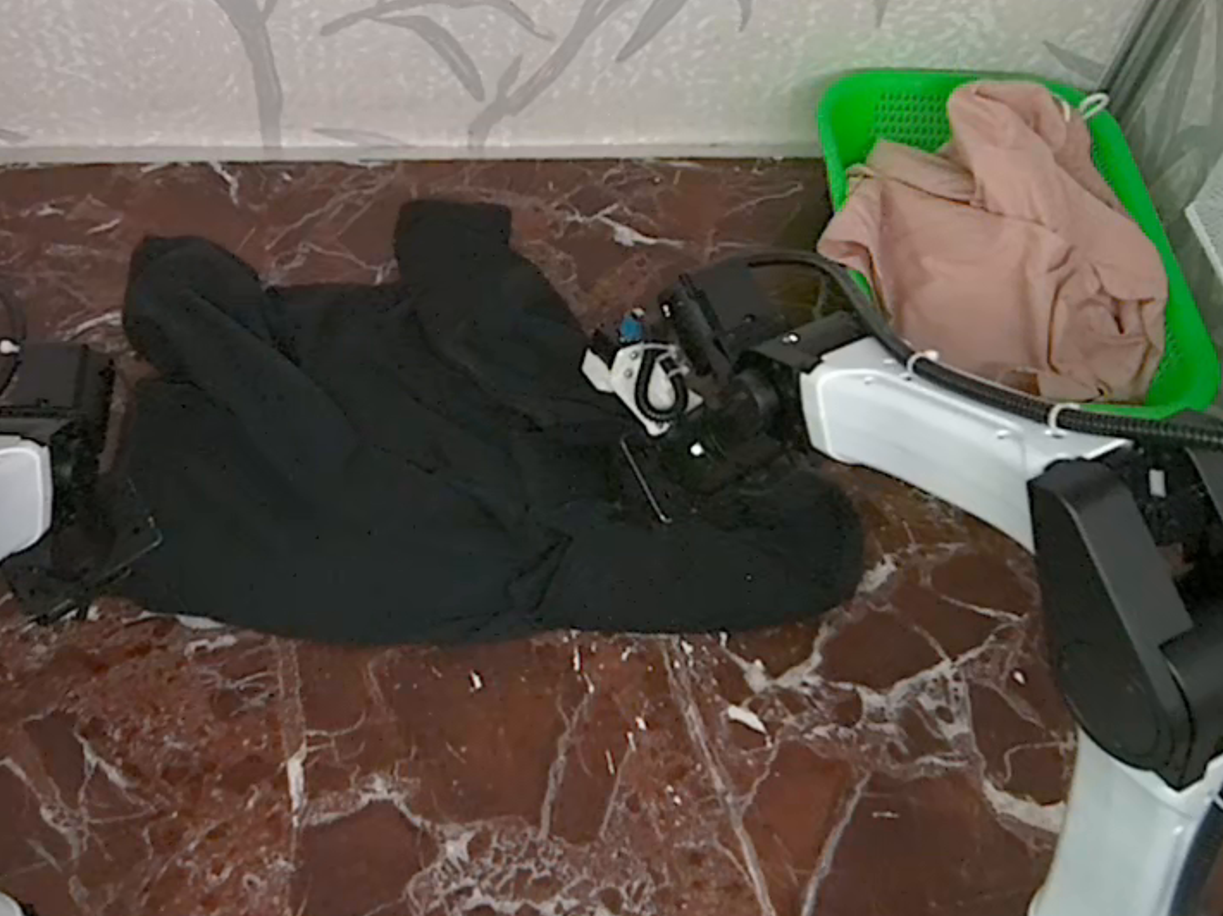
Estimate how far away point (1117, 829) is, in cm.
57.5
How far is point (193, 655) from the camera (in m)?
0.92
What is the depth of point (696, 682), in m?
0.91
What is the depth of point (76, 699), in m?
0.90
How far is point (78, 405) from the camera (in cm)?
79.9
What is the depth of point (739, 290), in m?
0.80
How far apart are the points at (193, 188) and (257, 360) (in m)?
0.25
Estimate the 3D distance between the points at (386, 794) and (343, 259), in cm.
47.9
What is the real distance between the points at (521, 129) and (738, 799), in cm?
65.8
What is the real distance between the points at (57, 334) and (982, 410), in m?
0.78
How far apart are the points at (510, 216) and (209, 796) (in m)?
0.57
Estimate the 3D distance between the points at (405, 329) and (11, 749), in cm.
44.0
